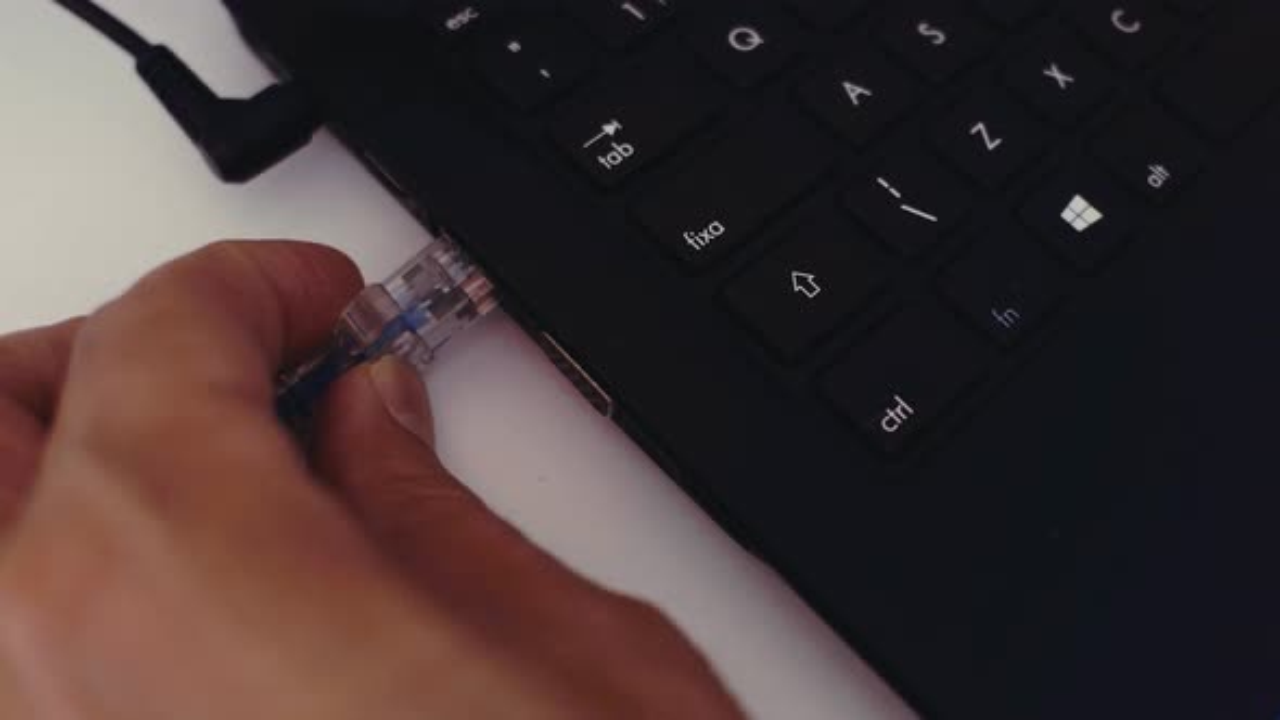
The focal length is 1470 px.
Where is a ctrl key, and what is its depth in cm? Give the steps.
Location: (905, 376)
Opposite edges: (849, 417), (968, 332)
Apparent span = √((968 - 849)² + (417 - 332)²) = 146 px
Actual span ≈ 2.1 cm
Depth = focal length · actual span / apparent span = 1470 · 2.1 / 146 = 21.1 cm
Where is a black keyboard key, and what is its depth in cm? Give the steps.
Location: (736, 187)
Opposite edges: (658, 239), (816, 131)
Apparent span = √((816 - 658)² + (239 - 131)²) = 191 px
Actual span ≈ 2.8 cm
Depth = focal length · actual span / apparent span = 1470 · 2.8 / 191 = 21.5 cm
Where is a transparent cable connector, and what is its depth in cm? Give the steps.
Location: (395, 324)
Opposite edges: (276, 404), (478, 267)
Apparent span = √((478 - 276)² + (404 - 267)²) = 244 px
Actual span ≈ 3.6 cm
Depth = focal length · actual span / apparent span = 1470 · 3.6 / 244 = 21.7 cm
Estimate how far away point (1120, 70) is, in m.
0.23
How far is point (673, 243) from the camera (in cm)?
21.3
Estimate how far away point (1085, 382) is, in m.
0.21
